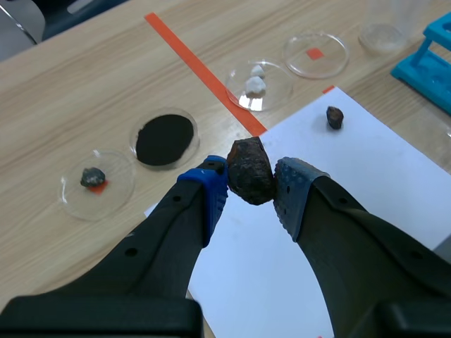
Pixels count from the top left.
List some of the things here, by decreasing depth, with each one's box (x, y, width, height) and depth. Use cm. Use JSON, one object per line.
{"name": "clear petri dish", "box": [284, 33, 65, 46], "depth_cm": 40.4}
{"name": "clear plastic cup", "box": [359, 0, 69, 53], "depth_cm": 40.2}
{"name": "white rock", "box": [251, 65, 14, 14], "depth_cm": 39.5}
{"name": "clear petri dish", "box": [226, 58, 68, 53], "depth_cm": 38.8}
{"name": "white rock", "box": [245, 76, 21, 20], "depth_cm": 37.8}
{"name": "black powder", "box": [135, 115, 59, 51], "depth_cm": 35.7}
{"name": "clear petri dish", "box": [129, 107, 71, 63], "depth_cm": 35.5}
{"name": "clear petri dish", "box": [60, 150, 75, 70], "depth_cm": 33.0}
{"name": "dark gray rock", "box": [80, 168, 26, 19], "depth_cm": 32.2}
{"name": "white paper sheet", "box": [189, 88, 262, 250], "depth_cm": 27.3}

